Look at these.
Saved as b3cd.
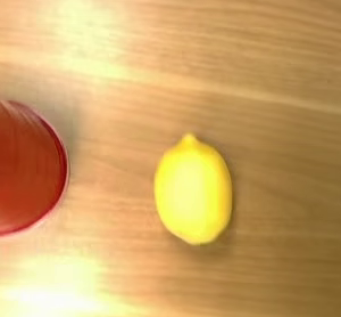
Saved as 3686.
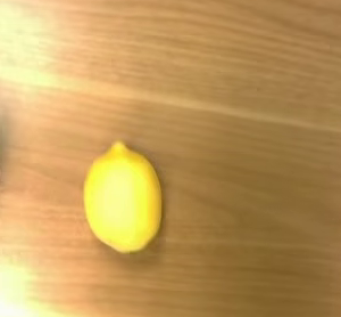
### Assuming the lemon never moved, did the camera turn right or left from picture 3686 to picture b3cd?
left

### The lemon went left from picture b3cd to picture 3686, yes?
yes

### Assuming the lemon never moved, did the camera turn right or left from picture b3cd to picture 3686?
right

